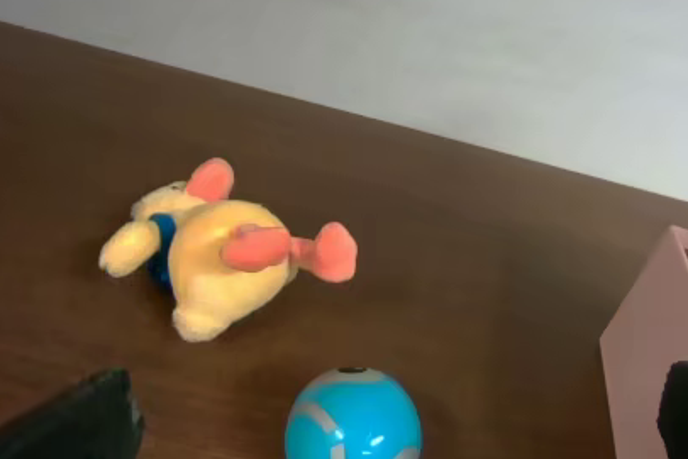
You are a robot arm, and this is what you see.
In the photo, the blue ball is found to the left of the gripper.
In the end effector's frame, the blue ball's up/down displacement from the approach line is 10.2 centimetres down.
The left/right gap between the gripper fingers and the yellow plush toy measures 9.5 centimetres to the left.
Seen from the camera, the blue ball lies at a depth of 21.6 centimetres.
The forward offset of the yellow plush toy from the gripper's fingertips along the tool axis is 16.7 centimetres.
